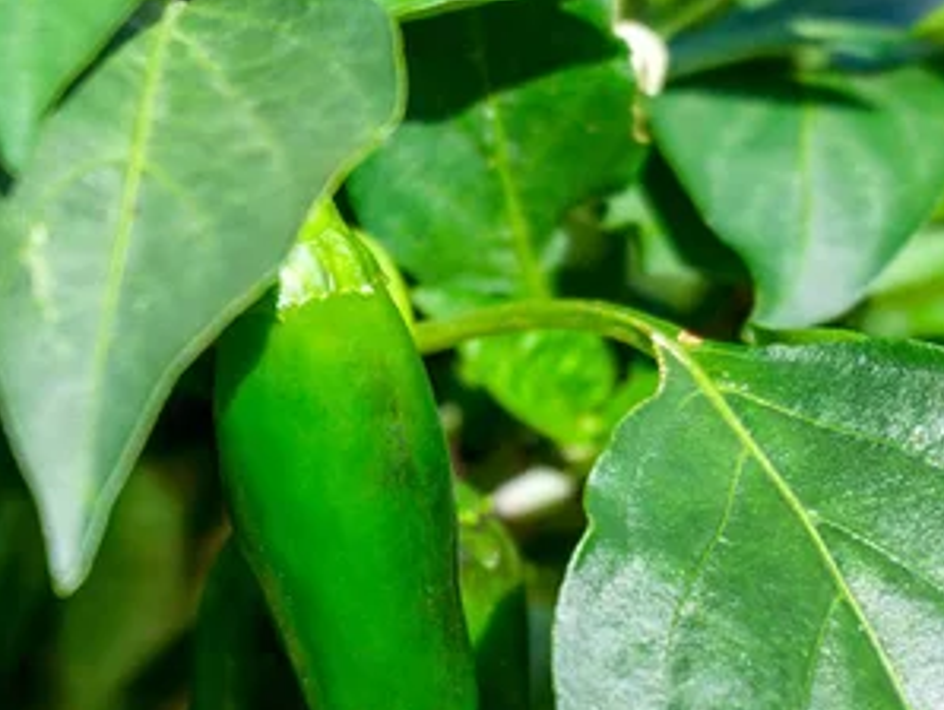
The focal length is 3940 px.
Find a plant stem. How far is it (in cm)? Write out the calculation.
Location: (543, 318)
Edges: (416, 328), (669, 324)
Apparent span = sqrt((669 - 416)^2 + (328 - 324)^2) = 253 px
Physical span: about 2.2 cm
Depth = focal length * physical span / apparent span = 3940 * 2.2 / 253 = 34.3 cm
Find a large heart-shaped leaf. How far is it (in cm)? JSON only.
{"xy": [163, 217], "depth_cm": 27.8}
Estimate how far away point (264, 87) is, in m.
0.290
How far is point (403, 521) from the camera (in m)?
0.323
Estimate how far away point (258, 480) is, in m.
0.323
